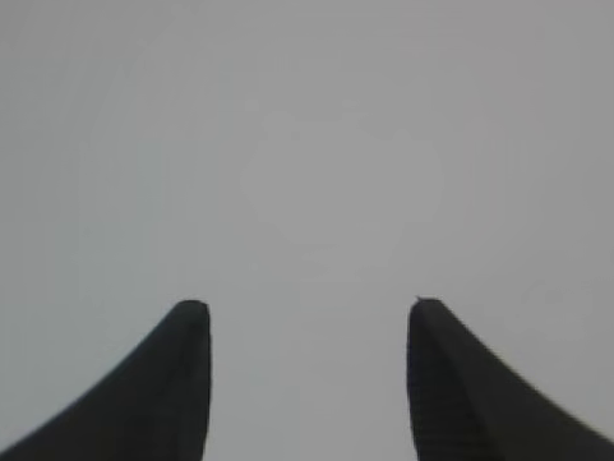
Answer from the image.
(1) checking depth order, pixel (19, 133) or pixel (446, 397) nearer the camera?
Solution: pixel (446, 397)
(2) Report the depth value at pixel (124, 207).
Solution: approximately 19.5 in
(3) Compute the depth of pixel (254, 422) in camera coordinates.
Solution: approximately 21.8 in
(4) From this vantage point, how far off is pixel (600, 0)?
Solution: approximately 19.4 in
(5) What depth would a depth sensor at the camera report for pixel (494, 41)?
Solution: approximately 19.4 in
(6) What's the depth of pixel (208, 52) in this frame?
Solution: approximately 19.3 in
